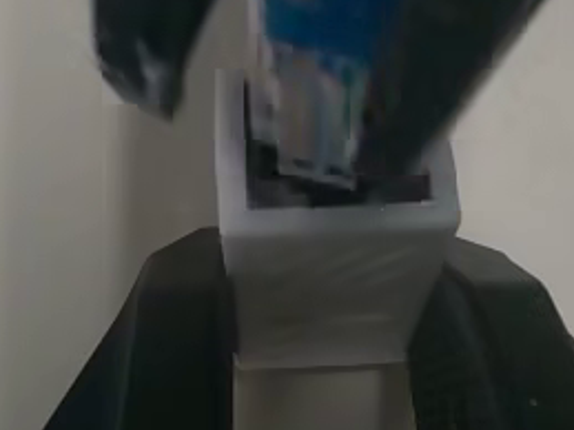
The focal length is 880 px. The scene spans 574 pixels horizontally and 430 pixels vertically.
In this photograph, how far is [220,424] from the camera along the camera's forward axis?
0.066 m

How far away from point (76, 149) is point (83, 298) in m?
0.019

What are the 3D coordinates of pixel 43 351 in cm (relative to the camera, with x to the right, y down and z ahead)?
(-2.8, 1.6, 10.0)

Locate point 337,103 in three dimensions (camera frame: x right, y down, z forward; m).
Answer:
(0.004, -0.008, 0.065)

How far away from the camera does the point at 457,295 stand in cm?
7.8

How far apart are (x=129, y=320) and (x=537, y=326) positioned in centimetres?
3.4

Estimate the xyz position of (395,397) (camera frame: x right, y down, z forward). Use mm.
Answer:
(12, 20, 96)

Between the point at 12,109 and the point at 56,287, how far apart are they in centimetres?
2.5

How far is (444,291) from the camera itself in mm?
80

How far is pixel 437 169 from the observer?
0.076m

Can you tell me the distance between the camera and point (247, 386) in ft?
0.316

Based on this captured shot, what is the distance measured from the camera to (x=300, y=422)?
0.095 metres

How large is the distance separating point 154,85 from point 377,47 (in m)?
0.015

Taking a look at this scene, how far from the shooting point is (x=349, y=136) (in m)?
0.067

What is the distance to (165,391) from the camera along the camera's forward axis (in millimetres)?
68

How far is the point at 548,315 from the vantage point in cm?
7.6
